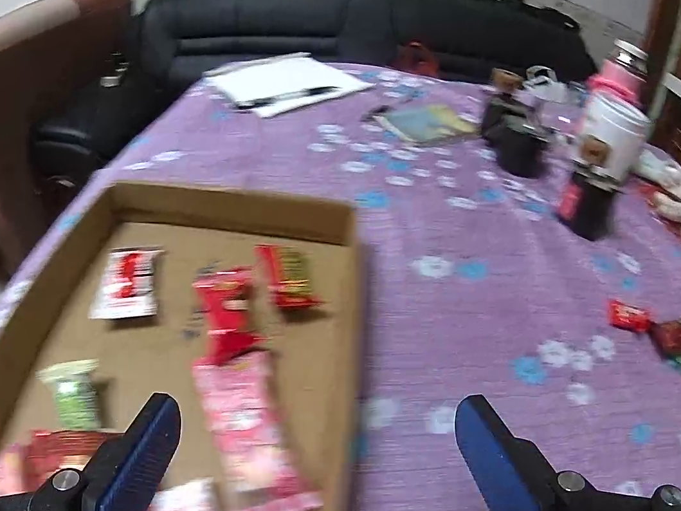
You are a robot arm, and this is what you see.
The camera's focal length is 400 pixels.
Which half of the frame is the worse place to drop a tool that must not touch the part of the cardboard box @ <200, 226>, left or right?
left

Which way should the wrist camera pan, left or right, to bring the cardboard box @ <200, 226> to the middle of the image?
left

